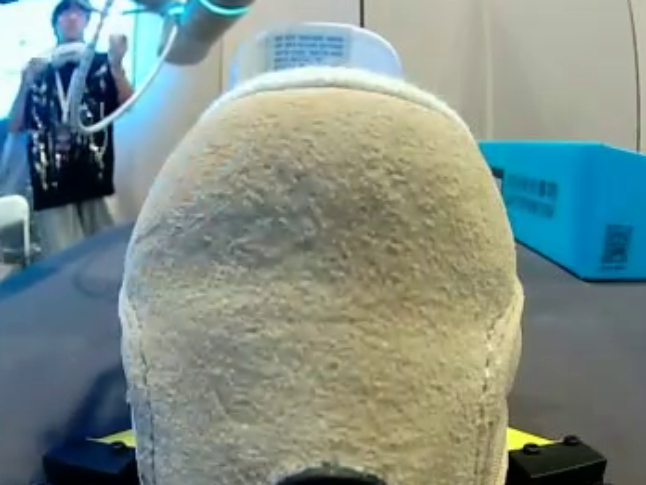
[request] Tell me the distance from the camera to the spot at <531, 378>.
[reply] About 18.3 centimetres
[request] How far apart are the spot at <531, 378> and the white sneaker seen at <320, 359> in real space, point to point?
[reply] About 17.6 centimetres
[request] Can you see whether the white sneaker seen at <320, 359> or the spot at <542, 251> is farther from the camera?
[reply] The spot at <542, 251>
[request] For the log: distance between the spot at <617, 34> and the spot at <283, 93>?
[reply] About 222.2 centimetres
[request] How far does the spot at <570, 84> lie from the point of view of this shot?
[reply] About 151.7 centimetres
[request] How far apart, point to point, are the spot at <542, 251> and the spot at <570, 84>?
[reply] About 164.0 centimetres
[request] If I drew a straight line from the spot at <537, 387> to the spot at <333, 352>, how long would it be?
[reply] About 16.9 centimetres
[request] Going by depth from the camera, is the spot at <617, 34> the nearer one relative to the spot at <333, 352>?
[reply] No
